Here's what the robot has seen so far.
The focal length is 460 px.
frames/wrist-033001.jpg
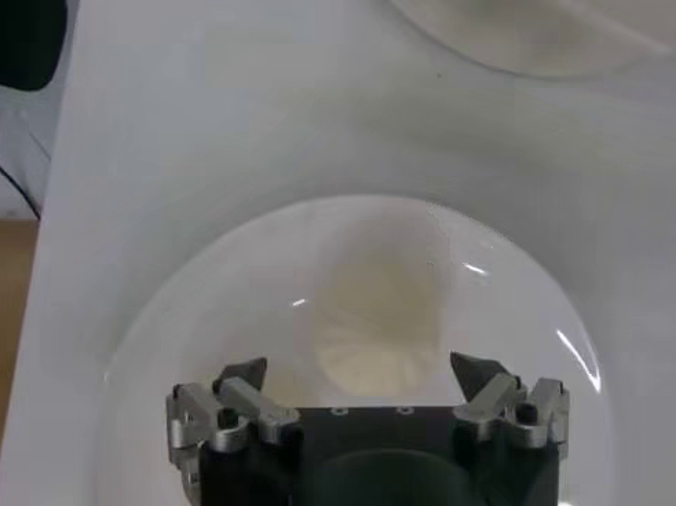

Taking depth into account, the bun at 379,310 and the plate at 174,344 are 0.121 m apart.
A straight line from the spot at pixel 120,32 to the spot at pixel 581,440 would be 0.375 m long.
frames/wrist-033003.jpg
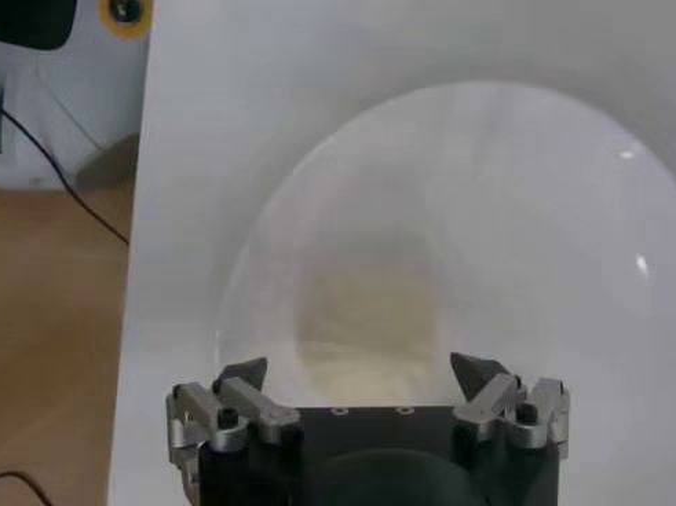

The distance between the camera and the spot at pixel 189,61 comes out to 0.251 m.
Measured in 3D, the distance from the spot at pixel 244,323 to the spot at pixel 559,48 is 0.255 m.
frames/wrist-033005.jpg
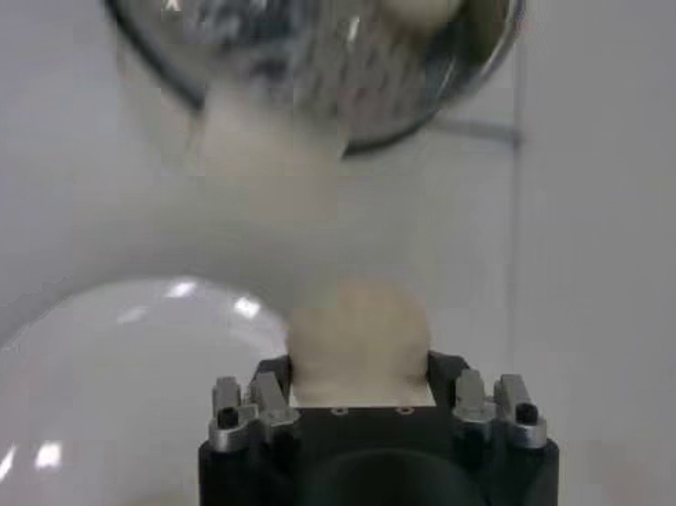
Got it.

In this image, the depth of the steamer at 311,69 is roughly 0.333 m.
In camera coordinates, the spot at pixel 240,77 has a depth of 0.310 m.
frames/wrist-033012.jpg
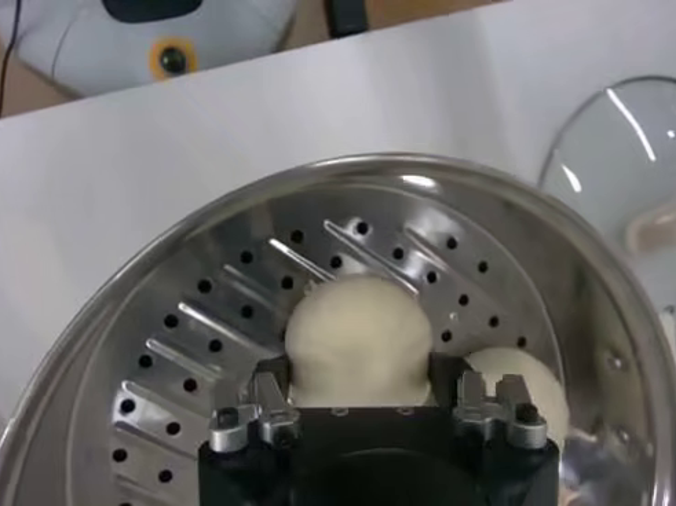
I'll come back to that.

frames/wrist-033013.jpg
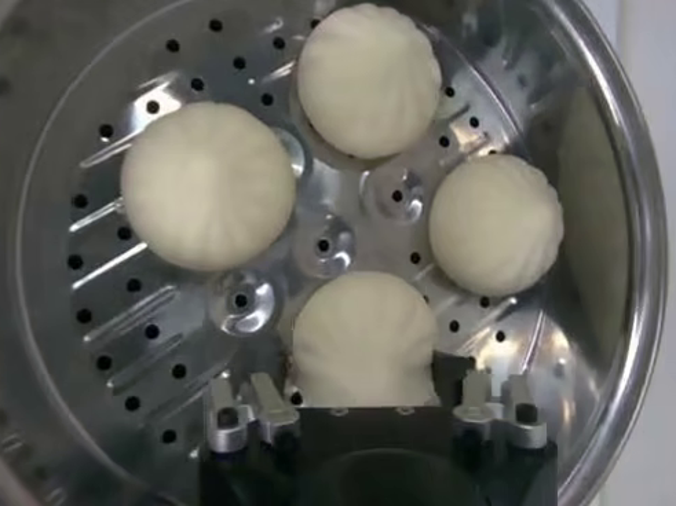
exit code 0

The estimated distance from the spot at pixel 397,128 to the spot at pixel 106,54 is 0.142 m.
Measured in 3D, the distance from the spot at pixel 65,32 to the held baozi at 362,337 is 0.189 m.
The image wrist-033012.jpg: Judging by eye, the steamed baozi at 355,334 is 0.222 m from the camera.
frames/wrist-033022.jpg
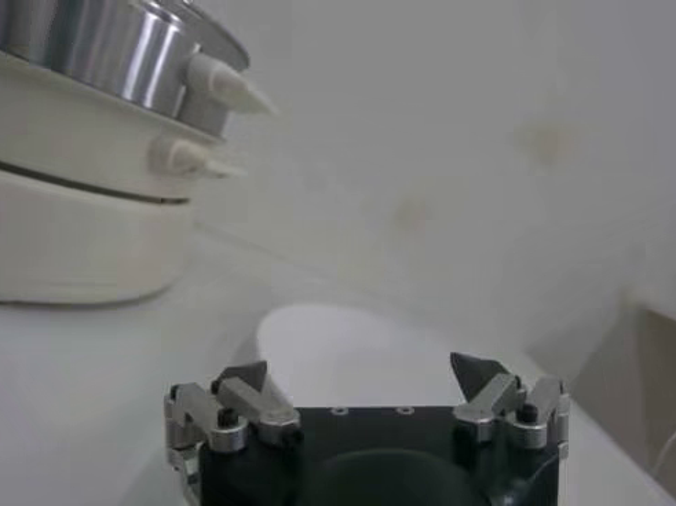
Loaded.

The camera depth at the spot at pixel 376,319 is 0.490 m.
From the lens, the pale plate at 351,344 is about 0.440 m away.
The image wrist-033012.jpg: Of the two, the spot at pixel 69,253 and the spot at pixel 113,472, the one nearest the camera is the spot at pixel 113,472.
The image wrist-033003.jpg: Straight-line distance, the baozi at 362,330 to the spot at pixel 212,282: 0.090 m.
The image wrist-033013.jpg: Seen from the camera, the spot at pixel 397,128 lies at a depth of 0.224 m.
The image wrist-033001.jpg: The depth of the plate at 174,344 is 0.251 m.
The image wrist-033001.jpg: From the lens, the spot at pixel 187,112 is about 0.271 m away.
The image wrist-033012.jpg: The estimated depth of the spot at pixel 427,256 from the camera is 0.251 m.
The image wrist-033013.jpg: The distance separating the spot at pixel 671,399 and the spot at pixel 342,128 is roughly 0.390 m.
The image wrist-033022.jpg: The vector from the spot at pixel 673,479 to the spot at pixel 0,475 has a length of 0.785 m.
